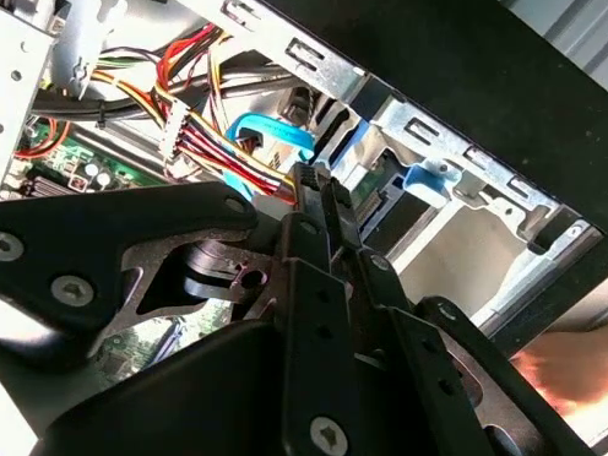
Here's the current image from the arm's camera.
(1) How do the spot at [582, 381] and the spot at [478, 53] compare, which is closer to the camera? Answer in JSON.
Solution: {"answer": "spot at [478, 53]"}
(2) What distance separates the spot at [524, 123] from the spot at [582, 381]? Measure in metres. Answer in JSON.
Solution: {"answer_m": 0.375}
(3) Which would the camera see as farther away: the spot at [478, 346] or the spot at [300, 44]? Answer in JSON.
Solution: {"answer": "spot at [300, 44]"}
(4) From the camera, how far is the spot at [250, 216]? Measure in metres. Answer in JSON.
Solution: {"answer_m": 0.117}
